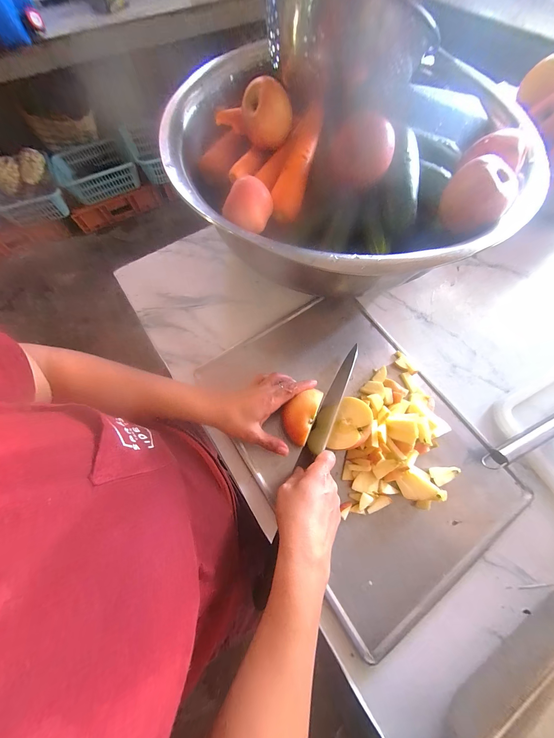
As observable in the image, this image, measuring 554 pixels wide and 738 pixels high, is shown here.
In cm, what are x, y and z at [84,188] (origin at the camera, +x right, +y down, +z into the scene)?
(-99.1, -92.8, 123.7)

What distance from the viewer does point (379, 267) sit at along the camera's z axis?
11.27 inches

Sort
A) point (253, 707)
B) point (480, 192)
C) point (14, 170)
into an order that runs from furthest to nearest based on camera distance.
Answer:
point (14, 170)
point (480, 192)
point (253, 707)

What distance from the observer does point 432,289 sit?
0.469 m

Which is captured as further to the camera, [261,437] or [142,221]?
[142,221]

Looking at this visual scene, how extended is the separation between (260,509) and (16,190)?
6.621ft

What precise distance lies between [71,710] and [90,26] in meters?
1.877

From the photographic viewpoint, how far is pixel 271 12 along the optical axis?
12.67 inches

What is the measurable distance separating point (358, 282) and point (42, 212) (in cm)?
172.1

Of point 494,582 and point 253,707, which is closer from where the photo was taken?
point 253,707

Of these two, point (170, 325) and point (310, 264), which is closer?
point (310, 264)

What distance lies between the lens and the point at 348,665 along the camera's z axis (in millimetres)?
289

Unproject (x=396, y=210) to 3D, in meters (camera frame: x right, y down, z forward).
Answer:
(0.172, -0.227, 0.346)

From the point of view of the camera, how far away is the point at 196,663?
0.973 feet

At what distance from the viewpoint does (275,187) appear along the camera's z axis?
37.7 centimetres

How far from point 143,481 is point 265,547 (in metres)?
0.276

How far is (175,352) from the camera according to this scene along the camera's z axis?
422mm

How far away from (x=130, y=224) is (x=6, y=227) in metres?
0.564

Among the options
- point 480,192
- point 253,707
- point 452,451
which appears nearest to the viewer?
point 253,707

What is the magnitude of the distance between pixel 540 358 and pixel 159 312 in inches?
27.13

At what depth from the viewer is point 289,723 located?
0.590 feet

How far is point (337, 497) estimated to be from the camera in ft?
0.950

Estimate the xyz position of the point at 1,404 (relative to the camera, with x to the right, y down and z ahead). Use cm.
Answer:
(-20.3, 2.6, 17.7)
